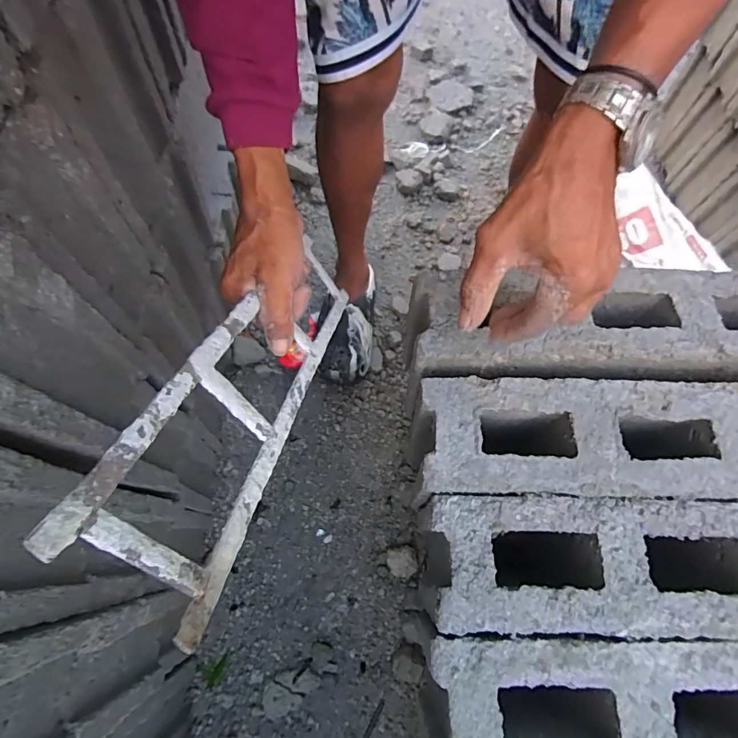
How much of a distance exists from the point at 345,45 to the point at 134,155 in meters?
0.228

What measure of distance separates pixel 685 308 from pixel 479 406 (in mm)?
217

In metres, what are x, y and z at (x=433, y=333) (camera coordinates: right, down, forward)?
(0.057, -0.031, 0.400)

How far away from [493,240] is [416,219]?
75.4 cm

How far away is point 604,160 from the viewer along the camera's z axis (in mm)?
270

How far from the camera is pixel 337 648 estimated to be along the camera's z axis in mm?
694

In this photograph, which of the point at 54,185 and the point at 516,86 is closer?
the point at 54,185

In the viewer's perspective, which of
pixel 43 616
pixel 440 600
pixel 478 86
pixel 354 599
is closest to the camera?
pixel 43 616

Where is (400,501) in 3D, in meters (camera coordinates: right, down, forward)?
(0.053, 0.225, 0.775)

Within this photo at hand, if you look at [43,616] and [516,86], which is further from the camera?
[516,86]

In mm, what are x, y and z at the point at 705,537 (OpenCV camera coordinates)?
(263, 132, 356)

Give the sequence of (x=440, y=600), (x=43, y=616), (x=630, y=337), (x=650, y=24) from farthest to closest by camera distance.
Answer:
1. (x=630, y=337)
2. (x=440, y=600)
3. (x=43, y=616)
4. (x=650, y=24)

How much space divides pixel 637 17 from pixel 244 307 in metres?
0.299

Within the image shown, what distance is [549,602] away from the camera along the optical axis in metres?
0.333

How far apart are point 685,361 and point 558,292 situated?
0.206 m

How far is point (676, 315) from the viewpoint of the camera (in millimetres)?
415

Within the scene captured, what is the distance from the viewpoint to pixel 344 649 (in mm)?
696

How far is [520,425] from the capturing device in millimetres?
435

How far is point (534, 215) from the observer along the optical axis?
275 millimetres

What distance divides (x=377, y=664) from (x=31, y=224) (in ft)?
2.345

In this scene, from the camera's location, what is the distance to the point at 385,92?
500 millimetres

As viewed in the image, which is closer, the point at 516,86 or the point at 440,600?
the point at 440,600

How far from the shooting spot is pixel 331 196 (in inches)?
26.60
